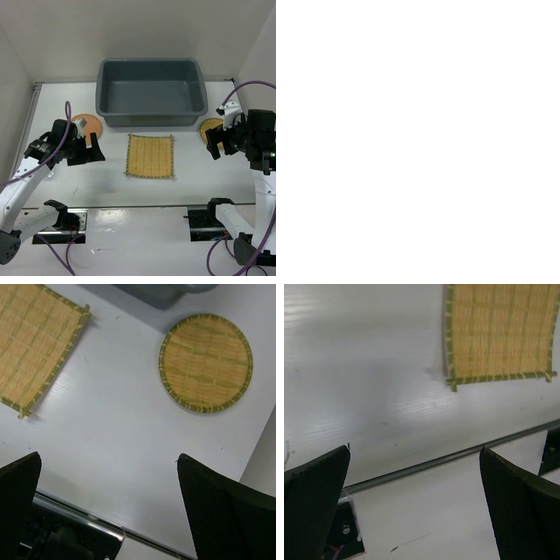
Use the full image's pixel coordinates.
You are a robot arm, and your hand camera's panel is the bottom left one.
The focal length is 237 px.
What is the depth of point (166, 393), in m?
0.438
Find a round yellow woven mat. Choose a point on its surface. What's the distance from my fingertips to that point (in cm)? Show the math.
Where the fingertips would meet: at (108, 457), depth: about 14.9 cm
Round yellow woven mat: at (205, 363), depth: about 43.5 cm
Forward = object depth - fingertip depth = 43.5 - 14.9 = 28.6 cm
Right of the fingertips: about 16.9 cm
Down from the fingertips: about -13.7 cm
Distance = sqrt(forward^2 + right^2 + down^2) = sqrt(28.6^2 + 16.9^2 + (-13.7)^2) = 35.9 cm
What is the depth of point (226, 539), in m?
0.080
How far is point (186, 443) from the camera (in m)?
0.447
